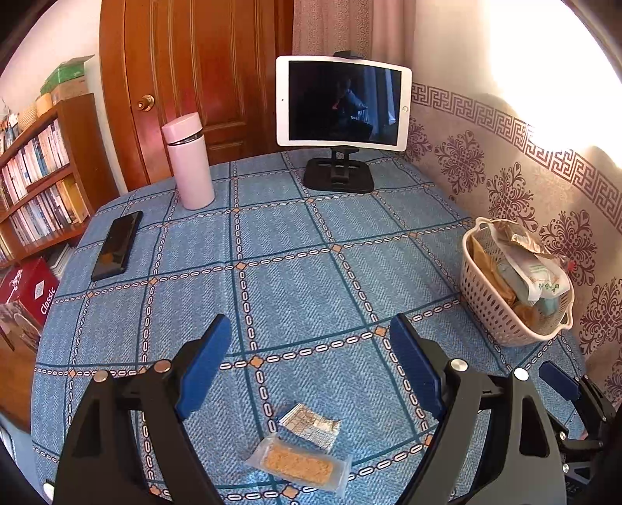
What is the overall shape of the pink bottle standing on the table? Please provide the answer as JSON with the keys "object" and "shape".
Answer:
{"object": "pink bottle", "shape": "cylindrical"}
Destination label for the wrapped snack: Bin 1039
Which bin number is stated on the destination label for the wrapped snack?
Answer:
The label states bin number 1039.
Report the depth value at the point at column 493, row 125. A rough figure will do.
Answer:
29 cm
How far off is the point at column 150, row 271 from whoever took this picture? A rough figure will do.
Answer:
28 cm
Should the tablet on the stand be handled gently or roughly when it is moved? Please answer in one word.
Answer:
Gently
How far back from the lens is the point at column 505, row 194? A rough figure will do.
Answer:
29 cm
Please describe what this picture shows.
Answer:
The picture shows a table covered with a blue, denim-patterned cloth holding a tablet on a stand, a pink bottle, a black phone, a basket of packets and two small packages, with black and blue gripper parts in the foreground and a bookshelf and wooden door behind.
how far away is the spot @ column 295, row 248 from the camera in this shot
A rough figure will do.
Answer:
32 cm
